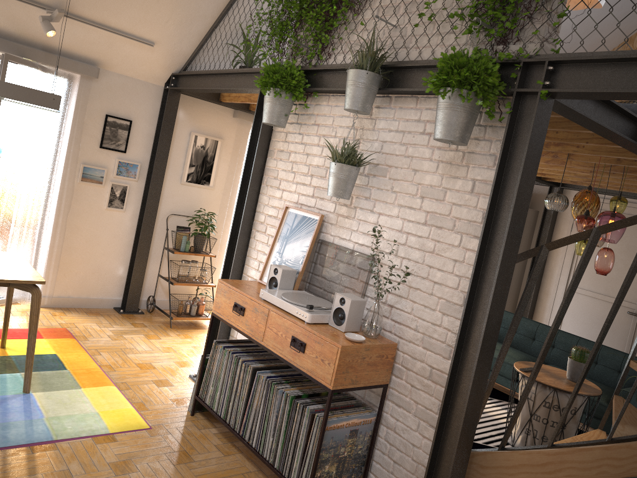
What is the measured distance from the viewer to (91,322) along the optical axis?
520cm

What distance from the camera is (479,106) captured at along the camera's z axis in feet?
8.83

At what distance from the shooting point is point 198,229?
20.5ft

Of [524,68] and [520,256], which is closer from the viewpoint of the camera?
[524,68]

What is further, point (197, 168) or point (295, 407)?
point (197, 168)

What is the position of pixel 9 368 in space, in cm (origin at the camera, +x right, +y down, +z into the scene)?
(-215, 107, 384)

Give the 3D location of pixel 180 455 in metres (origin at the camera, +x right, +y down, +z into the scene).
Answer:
(-0.81, 1.41, 3.24)

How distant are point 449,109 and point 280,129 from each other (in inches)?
69.9

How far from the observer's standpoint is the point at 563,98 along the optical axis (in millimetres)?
2530

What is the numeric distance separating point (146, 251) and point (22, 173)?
1.38 meters

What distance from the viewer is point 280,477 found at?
117 inches

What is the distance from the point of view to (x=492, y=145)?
277 cm

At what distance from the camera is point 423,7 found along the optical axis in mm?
3239

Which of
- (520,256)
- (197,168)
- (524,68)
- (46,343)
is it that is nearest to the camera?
(524,68)

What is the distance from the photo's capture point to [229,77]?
4.79 m

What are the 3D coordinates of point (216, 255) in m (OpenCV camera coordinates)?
(-1.12, 0.44, 6.04)

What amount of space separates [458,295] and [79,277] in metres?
4.13

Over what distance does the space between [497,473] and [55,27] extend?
15.6ft

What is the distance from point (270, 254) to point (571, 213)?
2.61 meters

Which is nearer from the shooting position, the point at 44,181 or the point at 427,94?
the point at 427,94

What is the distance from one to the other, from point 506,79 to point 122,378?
11.0 ft

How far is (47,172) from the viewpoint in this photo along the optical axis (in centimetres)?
511

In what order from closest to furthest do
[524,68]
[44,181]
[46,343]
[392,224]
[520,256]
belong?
[524,68]
[520,256]
[392,224]
[46,343]
[44,181]
